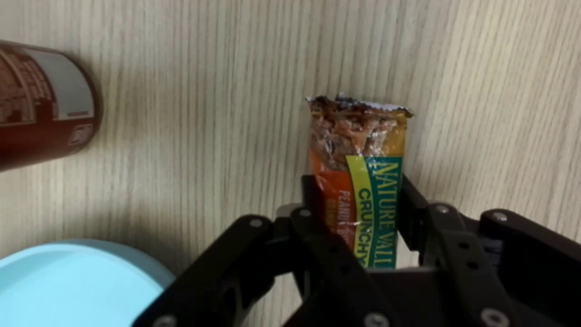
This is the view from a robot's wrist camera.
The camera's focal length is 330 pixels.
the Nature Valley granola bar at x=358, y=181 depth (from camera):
146 millimeters
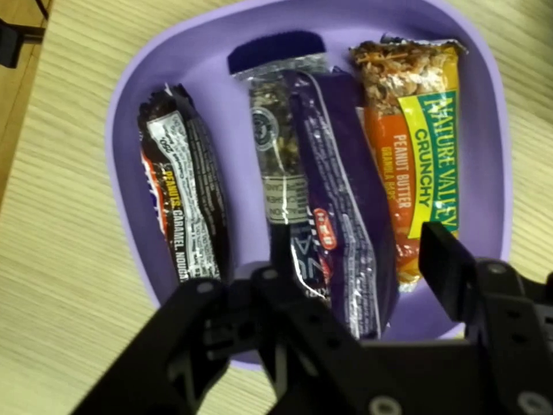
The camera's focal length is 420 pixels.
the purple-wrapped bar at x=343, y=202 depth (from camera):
183 millimeters
